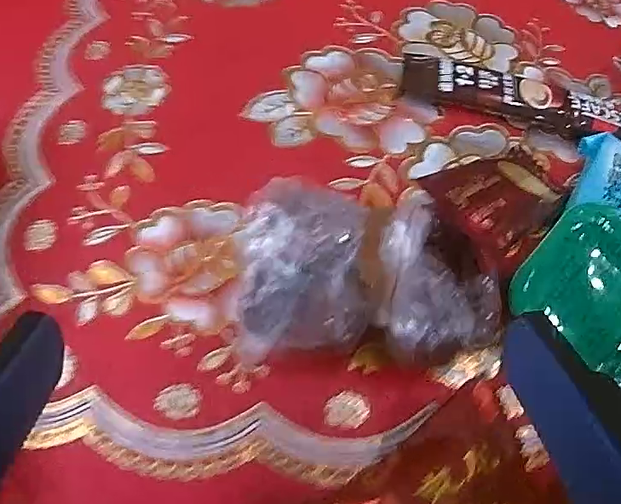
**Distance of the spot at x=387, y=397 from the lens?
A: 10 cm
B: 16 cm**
B: 16 cm

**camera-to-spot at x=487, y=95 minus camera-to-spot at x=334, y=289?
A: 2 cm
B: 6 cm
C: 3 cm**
B: 6 cm

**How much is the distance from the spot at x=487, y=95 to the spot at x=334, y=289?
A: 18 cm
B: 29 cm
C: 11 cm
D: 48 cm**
C: 11 cm

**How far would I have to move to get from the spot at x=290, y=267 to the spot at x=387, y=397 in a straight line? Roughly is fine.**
5 cm

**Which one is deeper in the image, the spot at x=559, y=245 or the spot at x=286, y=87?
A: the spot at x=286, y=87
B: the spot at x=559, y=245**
A: the spot at x=286, y=87

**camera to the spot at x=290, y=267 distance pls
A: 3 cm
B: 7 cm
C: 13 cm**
C: 13 cm

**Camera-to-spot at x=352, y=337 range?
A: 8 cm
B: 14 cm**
B: 14 cm

